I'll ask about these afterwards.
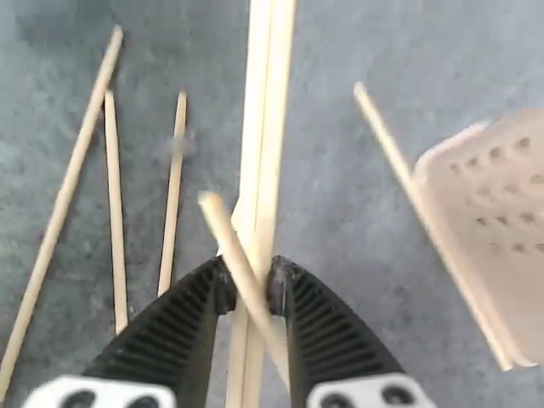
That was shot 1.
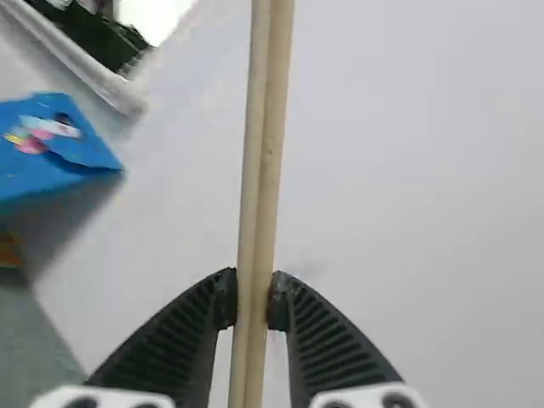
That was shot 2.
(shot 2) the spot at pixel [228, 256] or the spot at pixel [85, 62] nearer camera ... The spot at pixel [228, 256].
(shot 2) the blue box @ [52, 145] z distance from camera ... 42.8 centimetres.
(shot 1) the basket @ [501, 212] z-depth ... 18.3 centimetres.
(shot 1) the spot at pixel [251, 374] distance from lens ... 13.2 centimetres.
